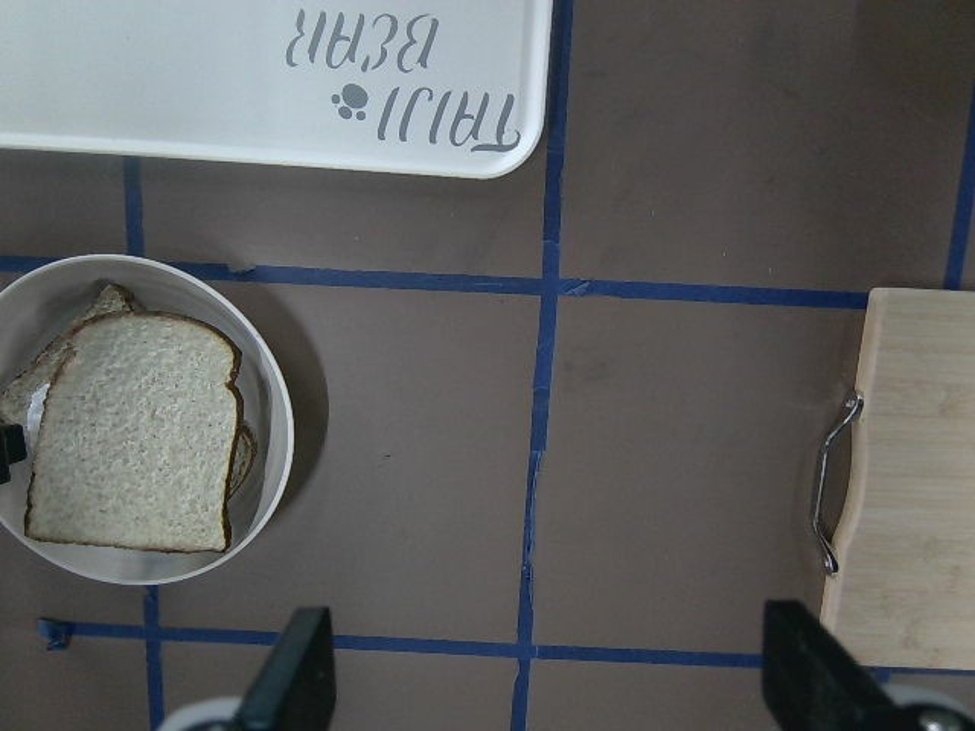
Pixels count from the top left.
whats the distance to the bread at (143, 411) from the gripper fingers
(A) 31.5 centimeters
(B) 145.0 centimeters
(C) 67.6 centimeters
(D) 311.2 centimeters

A

